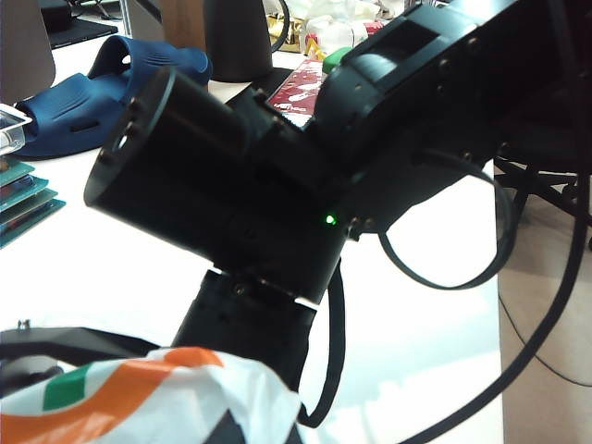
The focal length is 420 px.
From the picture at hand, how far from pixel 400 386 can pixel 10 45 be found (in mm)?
678

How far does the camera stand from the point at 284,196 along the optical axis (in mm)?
170

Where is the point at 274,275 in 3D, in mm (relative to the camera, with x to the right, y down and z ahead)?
(-13, 22, 179)

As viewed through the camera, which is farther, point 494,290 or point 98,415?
point 494,290

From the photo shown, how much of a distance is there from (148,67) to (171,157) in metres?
0.512

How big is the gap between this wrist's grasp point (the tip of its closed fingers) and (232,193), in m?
0.082

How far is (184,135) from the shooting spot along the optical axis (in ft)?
0.487

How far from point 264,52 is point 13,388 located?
0.770 metres

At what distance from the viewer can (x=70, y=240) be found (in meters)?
0.429

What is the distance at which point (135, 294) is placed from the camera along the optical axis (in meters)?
0.376

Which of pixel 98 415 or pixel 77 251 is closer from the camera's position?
pixel 98 415

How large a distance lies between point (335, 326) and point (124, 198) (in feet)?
0.358

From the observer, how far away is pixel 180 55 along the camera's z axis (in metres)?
0.646

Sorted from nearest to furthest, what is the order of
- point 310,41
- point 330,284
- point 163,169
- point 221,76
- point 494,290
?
point 163,169, point 330,284, point 494,290, point 221,76, point 310,41

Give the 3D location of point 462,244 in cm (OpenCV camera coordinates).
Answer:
(17.2, 2.3, 45.5)

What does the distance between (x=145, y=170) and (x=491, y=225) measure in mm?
434

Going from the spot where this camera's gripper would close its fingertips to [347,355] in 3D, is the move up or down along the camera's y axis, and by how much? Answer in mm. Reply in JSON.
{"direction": "down", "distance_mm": 68}

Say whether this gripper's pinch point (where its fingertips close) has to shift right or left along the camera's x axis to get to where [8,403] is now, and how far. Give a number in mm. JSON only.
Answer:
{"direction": "left", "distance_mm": 60}

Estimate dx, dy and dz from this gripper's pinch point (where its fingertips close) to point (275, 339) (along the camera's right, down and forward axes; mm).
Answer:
(-3, 12, 85)

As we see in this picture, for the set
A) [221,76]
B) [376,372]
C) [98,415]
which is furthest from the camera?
[221,76]

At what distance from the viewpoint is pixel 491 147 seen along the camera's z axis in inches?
6.71

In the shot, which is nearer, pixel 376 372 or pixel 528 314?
pixel 376 372

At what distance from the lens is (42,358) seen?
173 mm

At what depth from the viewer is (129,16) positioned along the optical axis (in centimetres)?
79.2

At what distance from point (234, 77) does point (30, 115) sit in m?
0.375

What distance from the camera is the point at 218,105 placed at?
0.525 ft

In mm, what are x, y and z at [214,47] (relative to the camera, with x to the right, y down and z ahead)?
(-169, -330, 792)
